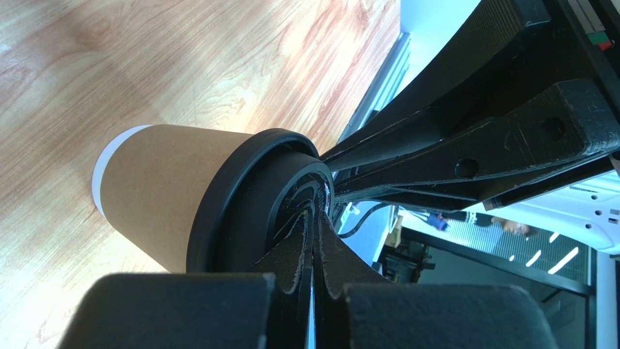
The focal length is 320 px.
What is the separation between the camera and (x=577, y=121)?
90 mm

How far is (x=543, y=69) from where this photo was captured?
0.361 feet

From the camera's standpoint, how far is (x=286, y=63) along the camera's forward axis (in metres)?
0.278

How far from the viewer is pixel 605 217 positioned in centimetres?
34.1

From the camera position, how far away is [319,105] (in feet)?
1.170

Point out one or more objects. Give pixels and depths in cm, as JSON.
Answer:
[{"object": "black lid", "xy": [240, 211], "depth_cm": 11.1}, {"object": "tan kraft cup", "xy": [160, 189], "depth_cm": 12.5}]

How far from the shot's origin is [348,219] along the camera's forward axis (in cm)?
54.4

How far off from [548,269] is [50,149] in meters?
4.836

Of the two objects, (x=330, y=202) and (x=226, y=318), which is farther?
(x=330, y=202)

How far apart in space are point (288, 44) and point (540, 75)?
207 millimetres

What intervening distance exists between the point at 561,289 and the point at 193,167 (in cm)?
484.2

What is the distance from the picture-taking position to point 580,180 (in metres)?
0.121

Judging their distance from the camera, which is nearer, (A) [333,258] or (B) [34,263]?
(A) [333,258]

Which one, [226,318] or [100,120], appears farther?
[100,120]

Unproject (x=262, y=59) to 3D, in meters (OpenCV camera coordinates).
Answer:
(-0.041, -0.093, 0.248)

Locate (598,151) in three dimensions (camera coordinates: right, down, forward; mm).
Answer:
(82, -8, 90)

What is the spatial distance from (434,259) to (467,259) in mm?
409

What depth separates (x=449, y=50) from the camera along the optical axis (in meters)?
0.127
